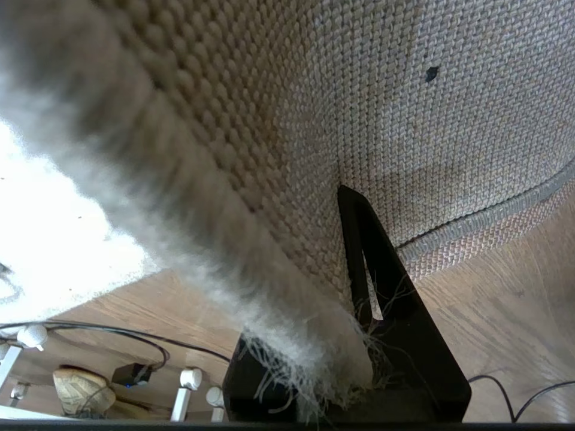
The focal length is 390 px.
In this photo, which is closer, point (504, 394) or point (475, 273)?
point (475, 273)

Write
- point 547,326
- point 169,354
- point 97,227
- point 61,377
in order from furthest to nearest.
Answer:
1. point 61,377
2. point 169,354
3. point 547,326
4. point 97,227

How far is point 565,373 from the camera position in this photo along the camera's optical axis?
667mm

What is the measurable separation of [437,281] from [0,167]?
514mm

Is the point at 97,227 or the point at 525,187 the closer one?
the point at 525,187

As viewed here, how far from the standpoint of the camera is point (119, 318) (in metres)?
0.680

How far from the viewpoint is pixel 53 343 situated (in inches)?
33.53

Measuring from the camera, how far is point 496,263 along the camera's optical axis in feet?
1.513

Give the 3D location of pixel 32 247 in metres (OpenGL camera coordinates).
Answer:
(-0.329, -0.041, -0.503)

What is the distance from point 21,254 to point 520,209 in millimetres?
578

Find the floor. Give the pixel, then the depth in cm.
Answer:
(536, 299), 50.5 cm

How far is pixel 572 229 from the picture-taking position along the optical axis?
39.5 cm

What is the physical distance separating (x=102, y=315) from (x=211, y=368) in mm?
291

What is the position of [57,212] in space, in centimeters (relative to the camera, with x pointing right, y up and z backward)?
(-25.6, 0.4, -43.4)

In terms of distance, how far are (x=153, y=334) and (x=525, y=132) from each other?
0.717 m

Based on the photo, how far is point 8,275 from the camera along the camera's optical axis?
573 millimetres

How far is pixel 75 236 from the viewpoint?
46.9 centimetres

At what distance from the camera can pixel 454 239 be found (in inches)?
7.01
